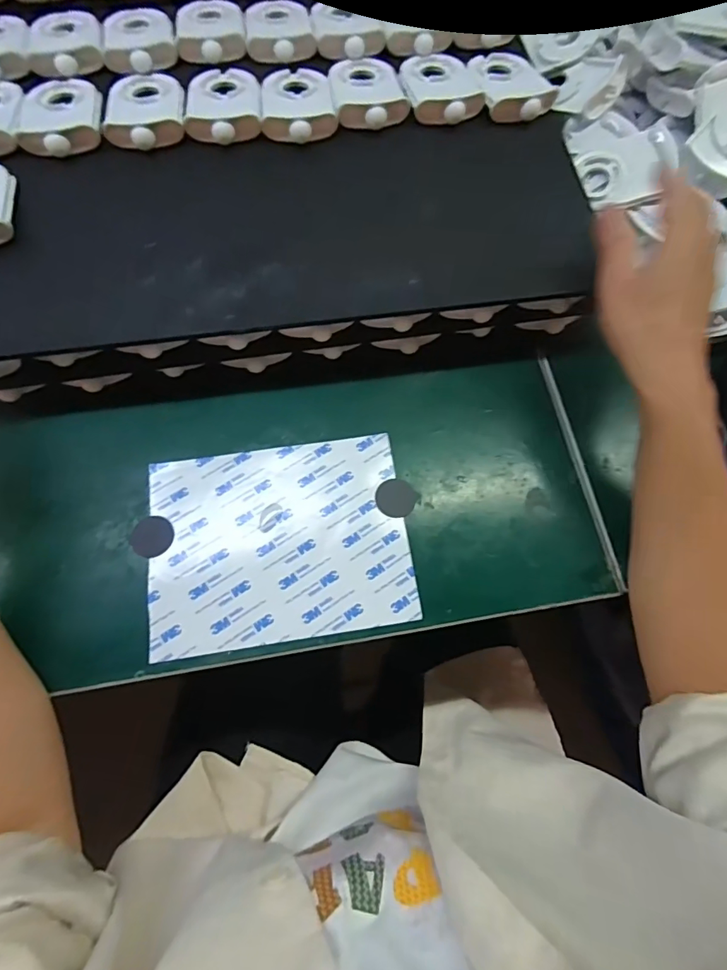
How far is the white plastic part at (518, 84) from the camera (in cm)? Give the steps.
Endpoints: (468, 62), (557, 96)
Physical size: about 8.0 cm
Apparent size = sqrt((557 - 468)^2 + (96 - 62)^2) = 95 px
Focal length: about 480 px
Depth = focal length * physical size / apparent size = 480 * 8.0 / 95 = 40.4 cm
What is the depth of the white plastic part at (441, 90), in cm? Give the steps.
Endpoints: (404, 90), (482, 90)
Physical size: about 6.6 cm
Apparent size = 482 - 404 = 78 px
Depth = focal length * physical size / apparent size = 480 * 6.6 / 78 = 40.6 cm
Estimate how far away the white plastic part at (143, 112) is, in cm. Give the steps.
Endpoints: (105, 112), (184, 112)
Physical size: about 6.3 cm
Apparent size = 184 - 105 = 79 px
Depth = focal length * physical size / apparent size = 480 * 6.3 / 79 = 38.3 cm
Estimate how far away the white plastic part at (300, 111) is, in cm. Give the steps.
Endpoints: (261, 114), (336, 114)
Physical size: about 6.1 cm
Apparent size = 336 - 261 = 75 px
Depth = focal length * physical size / apparent size = 480 * 6.1 / 75 = 39.0 cm
